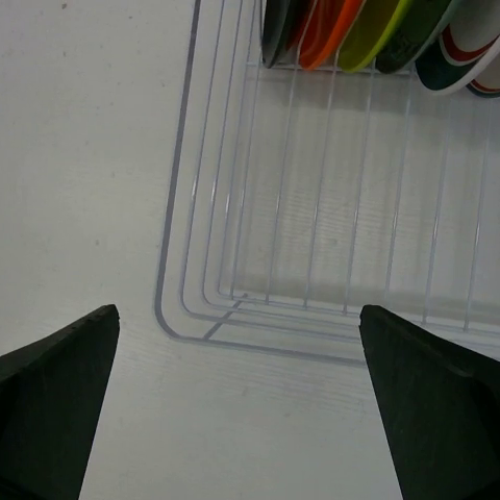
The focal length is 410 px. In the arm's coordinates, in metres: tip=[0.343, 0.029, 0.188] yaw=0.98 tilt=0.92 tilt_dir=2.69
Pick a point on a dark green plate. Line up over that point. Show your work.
Dark green plate: at (277, 31)
Where the gripper would land: (283, 295)
Error right in the picture ≈ 0.008 m
Error up in the picture ≈ 0.174 m
Picture right, in the arm's axes = (cos(yaw), sin(yaw)) = (cos(0.98), sin(0.98)) = (0.557, 0.830)
Picture up, in the arm's axes = (-sin(yaw), cos(yaw)) = (-0.830, 0.557)
Move = error right * picture right + error up * picture up = 0.008 * (0.557, 0.830) + 0.174 * (-0.830, 0.557) = (-0.140, 0.104) m
Goal = tip + move = (0.343, 0.029) + (-0.140, 0.104) = (0.203, 0.133) m
Length of the move = sqrt((-0.140)^2 + 0.104^2) = 0.174 m
Lined up before the move (within 0.02 m)? 0.174 >= 0.02, so no
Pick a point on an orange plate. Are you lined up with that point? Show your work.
Orange plate: at (333, 16)
Where the gripper would land: (283, 295)
Error right in the picture ≈ 0.043 m
Error up in the picture ≈ 0.175 m
Picture right, in the arm's axes = (cos(yaw), sin(yaw)) = (cos(0.98), sin(0.98)) = (0.557, 0.830)
Picture up, in the arm's axes = (-sin(yaw), cos(yaw)) = (-0.830, 0.557)
Move = error right * picture right + error up * picture up = 0.043 * (0.557, 0.830) + 0.175 * (-0.830, 0.557) = (-0.121, 0.133) m
Goal = tip + move = (0.343, 0.029) + (-0.121, 0.133) = (0.222, 0.162) m
Length of the move = sqrt((-0.121)^2 + 0.133^2) = 0.180 m
Lined up (within 0.02 m)? 0.180 >= 0.02, so no
